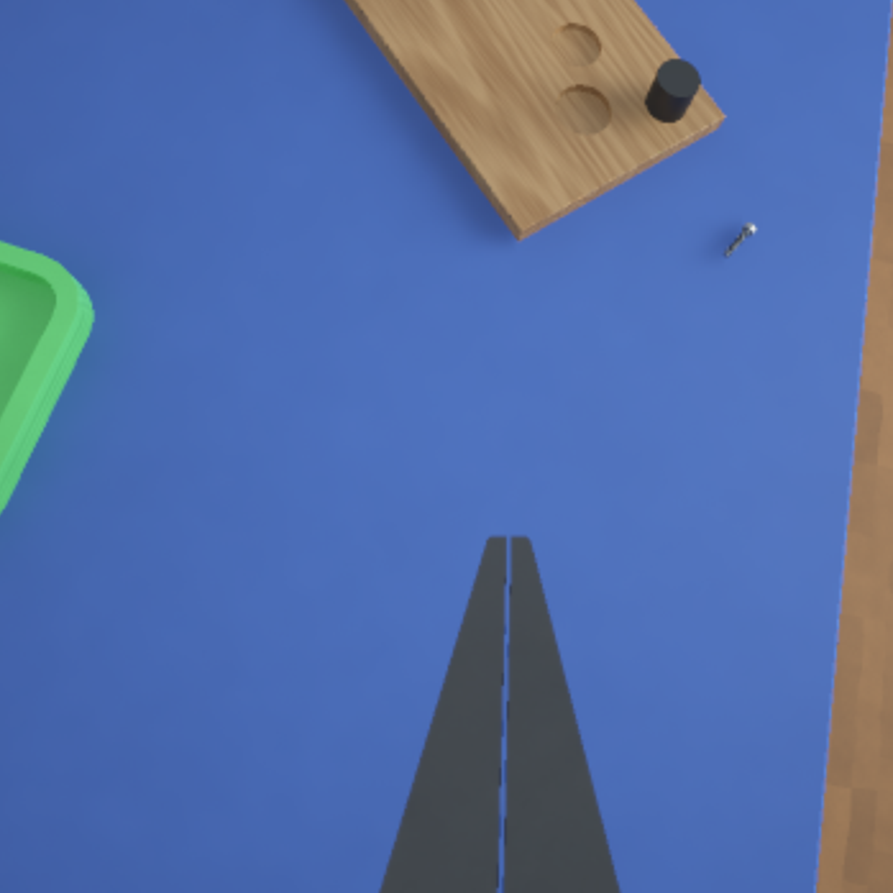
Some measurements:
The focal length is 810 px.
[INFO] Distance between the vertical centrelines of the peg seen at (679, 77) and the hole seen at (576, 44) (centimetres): 5cm
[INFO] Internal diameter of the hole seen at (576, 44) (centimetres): 2cm
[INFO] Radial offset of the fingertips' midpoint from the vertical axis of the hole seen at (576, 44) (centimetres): 25cm
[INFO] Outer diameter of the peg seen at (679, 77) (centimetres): 2cm
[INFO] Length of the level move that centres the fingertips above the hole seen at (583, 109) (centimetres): 22cm
